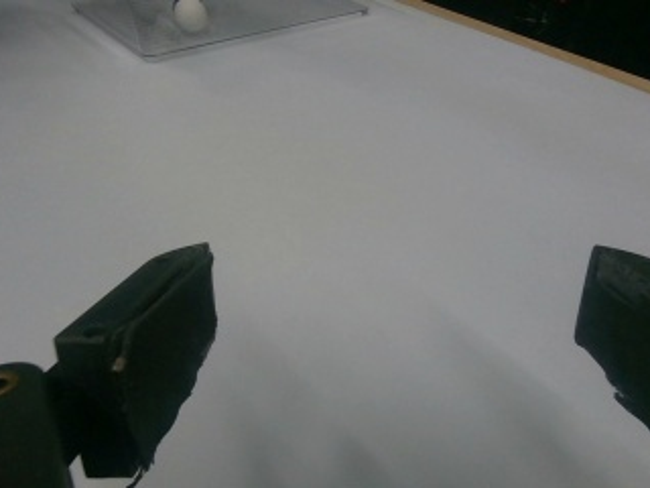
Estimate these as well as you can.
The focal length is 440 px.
**Question:** nearer the camera? the tray located at column 256, row 21 or pixel column 632, row 37
**Answer:** The tray located at column 256, row 21.

**Question:** Compute the depth of pixel column 328, row 401 in camera coordinates. In centimeters, please.
**Answer:** 15.5 cm.

**Question:** I want to know how far pixel column 63, row 399 is from the camera. In centimeters, please.
**Answer:** 6.3 cm.

